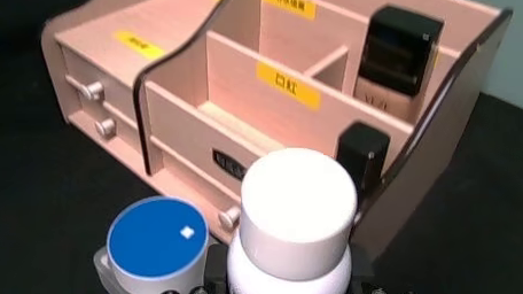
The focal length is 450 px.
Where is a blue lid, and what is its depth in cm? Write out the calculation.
Pixel: (157, 238)
Endpoints: (108, 237), (207, 237)
Apparent span = 207 - 108 = 99 px
Real span ≈ 5.2 cm
Distance = focal length * real span / apparent span = 450 * 5.2 / 99 = 23.6 cm
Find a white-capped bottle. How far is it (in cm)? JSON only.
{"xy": [289, 267], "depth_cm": 12.6}
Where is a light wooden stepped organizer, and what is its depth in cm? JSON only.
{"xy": [220, 43], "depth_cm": 30.9}
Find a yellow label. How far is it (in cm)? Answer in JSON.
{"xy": [287, 84], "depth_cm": 28.3}
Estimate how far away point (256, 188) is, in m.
0.130
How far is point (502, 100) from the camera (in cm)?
45.2
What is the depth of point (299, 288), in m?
0.132
